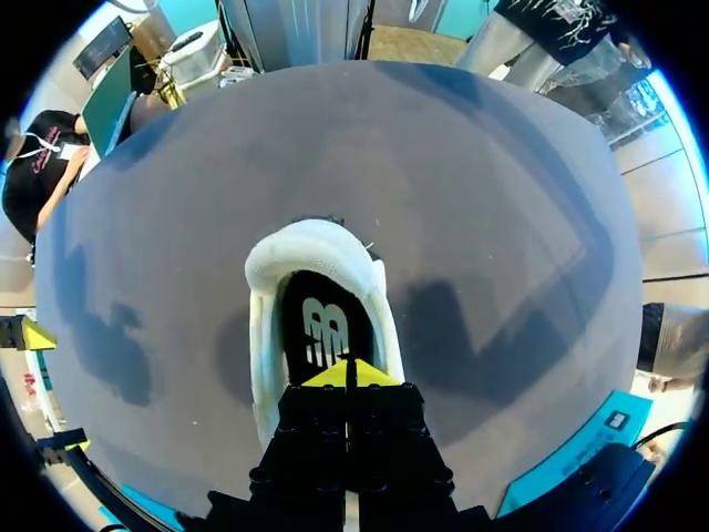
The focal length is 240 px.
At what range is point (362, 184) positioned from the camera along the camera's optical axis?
0.200 meters

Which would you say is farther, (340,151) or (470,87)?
(470,87)

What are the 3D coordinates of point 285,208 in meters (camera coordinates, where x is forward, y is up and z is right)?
(0.195, 0.054, -0.059)

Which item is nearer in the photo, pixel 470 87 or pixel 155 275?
pixel 155 275

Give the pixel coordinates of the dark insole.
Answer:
[322,326]

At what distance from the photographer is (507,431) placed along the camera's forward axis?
190mm

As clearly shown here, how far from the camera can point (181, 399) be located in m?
0.173

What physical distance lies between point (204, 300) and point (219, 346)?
4.4 cm

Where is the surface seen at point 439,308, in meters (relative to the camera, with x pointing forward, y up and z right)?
(0.196, -0.033, 0.076)

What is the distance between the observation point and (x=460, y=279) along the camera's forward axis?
19.9 centimetres

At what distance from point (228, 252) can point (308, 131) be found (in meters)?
0.140

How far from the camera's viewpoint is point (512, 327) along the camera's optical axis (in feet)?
0.653

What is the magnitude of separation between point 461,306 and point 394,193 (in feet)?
0.393

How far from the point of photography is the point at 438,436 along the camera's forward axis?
0.611 feet

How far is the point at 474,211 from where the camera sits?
0.206m

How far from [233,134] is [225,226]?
0.352 ft

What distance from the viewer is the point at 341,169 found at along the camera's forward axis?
0.658 ft

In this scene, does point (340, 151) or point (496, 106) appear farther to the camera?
point (496, 106)
